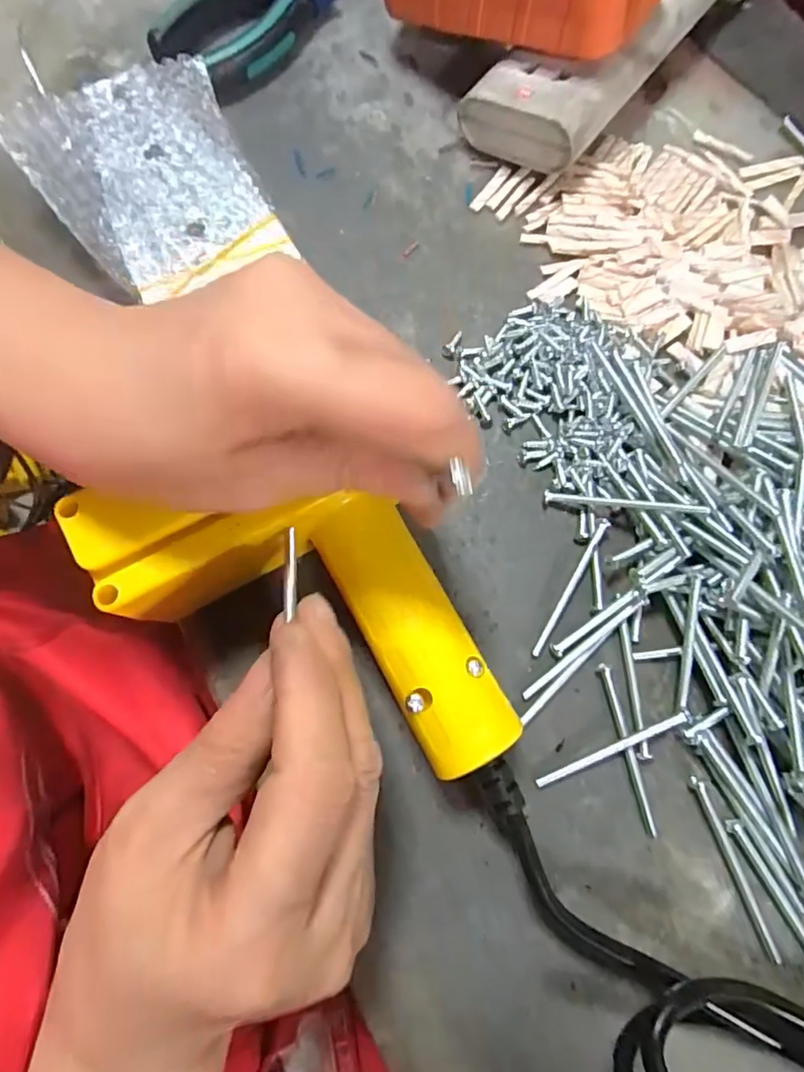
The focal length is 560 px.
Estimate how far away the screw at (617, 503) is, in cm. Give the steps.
Edges: (544, 498), (710, 512)
Actual span ≈ 6.7 cm
Apparent span = sqrt((710 - 544)^2 + (512 - 498)^2) = 167 px
Depth = focal length * actual span / apparent span = 560 * 6.7 / 167 = 22.5 cm
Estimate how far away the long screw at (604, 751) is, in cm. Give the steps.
Edges: (536, 785), (688, 715)
Actual span ≈ 6.2 cm
Apparent span = sqrt((688 - 536)^2 + (785 - 715)^2) = 167 px
Depth = focal length * actual span / apparent span = 560 * 6.2 / 167 = 20.8 cm
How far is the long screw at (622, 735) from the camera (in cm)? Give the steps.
Edges: (603, 664), (657, 837)
Actual span ≈ 6.8 cm
Apparent span = sqrt((657 - 603)^2 + (837 - 664)^2) = 181 px
Depth = focal length * actual span / apparent span = 560 * 6.8 / 181 = 21.0 cm
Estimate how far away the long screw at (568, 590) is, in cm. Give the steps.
Edges: (606, 519), (533, 659)
Actual span ≈ 6.3 cm
Apparent span = sqrt((606 - 533)^2 + (659 - 519)^2) = 158 px
Depth = focal length * actual span / apparent span = 560 * 6.3 / 158 = 22.3 cm
